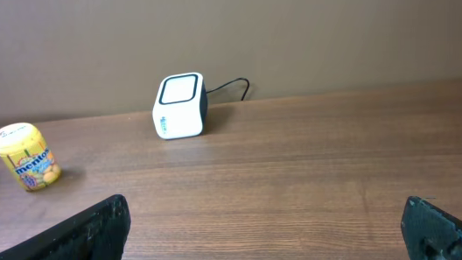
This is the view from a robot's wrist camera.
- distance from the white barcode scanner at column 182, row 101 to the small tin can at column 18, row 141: 24.5 cm
